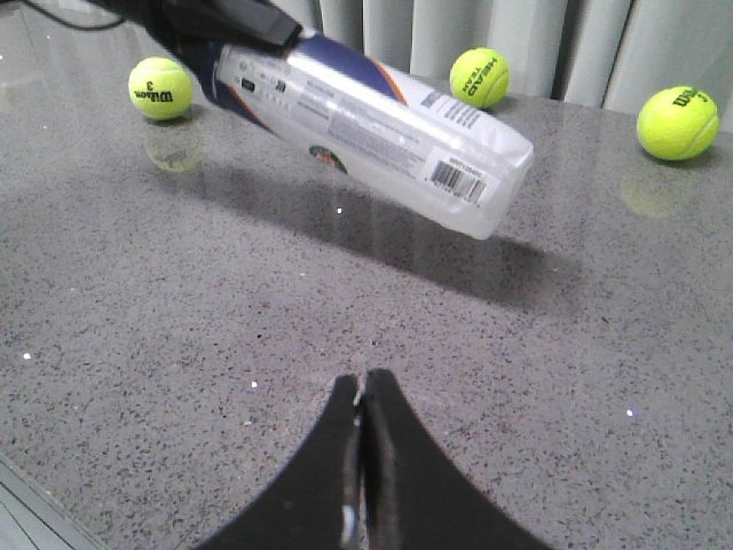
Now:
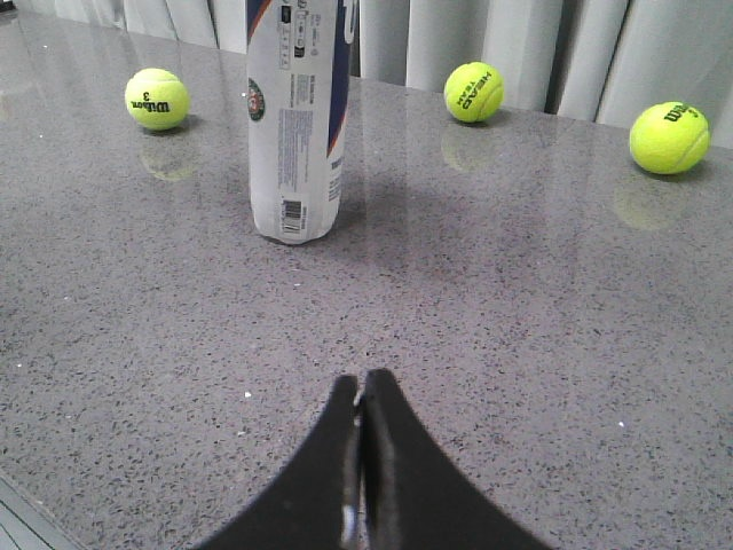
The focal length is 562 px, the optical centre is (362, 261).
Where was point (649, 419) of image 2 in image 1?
[658, 408]
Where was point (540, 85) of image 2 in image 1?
[546, 71]
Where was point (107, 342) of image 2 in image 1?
[113, 332]
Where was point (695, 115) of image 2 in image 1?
[705, 99]
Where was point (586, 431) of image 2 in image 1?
[594, 420]
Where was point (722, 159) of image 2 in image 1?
[730, 145]
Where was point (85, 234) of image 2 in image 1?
[90, 225]
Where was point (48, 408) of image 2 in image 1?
[56, 399]
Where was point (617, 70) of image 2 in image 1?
[625, 55]
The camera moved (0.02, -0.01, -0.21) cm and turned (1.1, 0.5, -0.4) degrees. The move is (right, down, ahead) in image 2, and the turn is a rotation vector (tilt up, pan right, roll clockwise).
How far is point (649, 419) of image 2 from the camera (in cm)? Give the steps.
Match in image 1: (658, 408)
Lens distortion: small
With the camera's turn undone = (658, 408) rotated by (-1.1, -0.5, 0.4) degrees = (652, 421)
Parallax in x = 652 - 649 = 3 px, too small to triangulate
Depth by eye ~ 31.6 cm
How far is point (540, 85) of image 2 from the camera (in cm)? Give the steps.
Match in image 1: (546, 71)
Lens distortion: small
With the camera's turn undone = (546, 71) rotated by (-1.1, -0.5, 0.4) degrees = (541, 85)
Parallax in x = 541 - 540 = 1 px, too small to triangulate
Depth by eye ~ 68.0 cm
